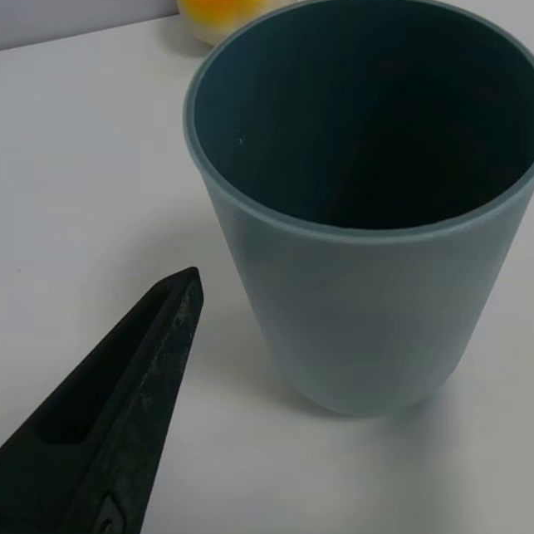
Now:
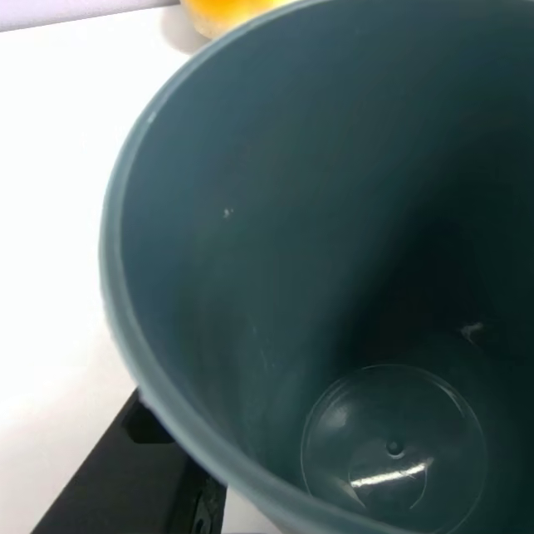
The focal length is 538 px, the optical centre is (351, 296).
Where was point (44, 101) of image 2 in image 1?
[71, 99]
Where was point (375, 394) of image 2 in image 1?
hidden
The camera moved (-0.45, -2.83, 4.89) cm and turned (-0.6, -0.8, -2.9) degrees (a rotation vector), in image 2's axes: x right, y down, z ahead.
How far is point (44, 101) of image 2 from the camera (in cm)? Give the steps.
Match in image 1: (71, 99)
Lens distortion: small
Without the rotation = (71, 99) rotated by (0.6, 0.8, 2.9) degrees = (90, 80)
Shift in x = 90 - 44 = 46 px
Pixels from centre = 90 - 351 = -261 px
Depth = (focal length * move right - pixels from centre * move ahead) / shift = (538 * (-0.45) - (-261) * 4.89) / 46 = (-242.1 - (-1276.29)) / 46 = 1034.19 / 46 = 22.5 cm
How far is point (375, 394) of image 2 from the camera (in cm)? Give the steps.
Match in image 1: hidden, so can't triangulate
Depth ≈ 16.4 cm
